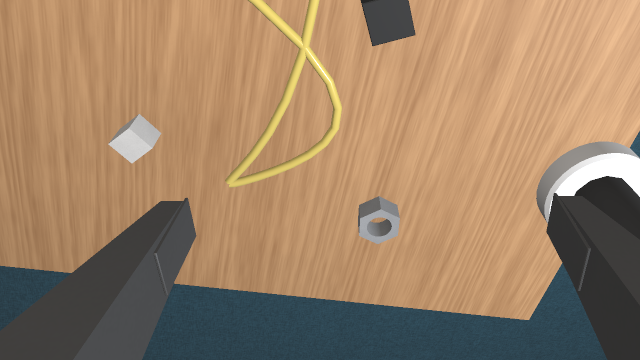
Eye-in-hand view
In the left-right direction, how far is the nut at column 382, row 227 from the fingers in mm? Return JSON. Positive means right.
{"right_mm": 14}
In the left-right direction, how far is the block at column 135, row 138 from the fingers in mm? Return JSON. Use signs: + is right.
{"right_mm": -159}
In the left-right direction, how far is the cube at column 387, row 13 from the fingers in mm? Return JSON. Positive means right.
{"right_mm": 12}
In the left-right direction, how far is point column 47, row 243 from the fingers in mm? Return JSON. Positive means right.
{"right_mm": -262}
In the left-right direction, how far is point column 498, row 176 from the fingers in mm? Return JSON. Positive means right.
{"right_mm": 109}
How far is it, along the gripper's heading, from the fingertips to the cube at column 387, row 13 in mm? Return JSON.
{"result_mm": 204}
How far must you still advance to be level with the block at column 135, row 138 in mm? Return JSON.
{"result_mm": 203}
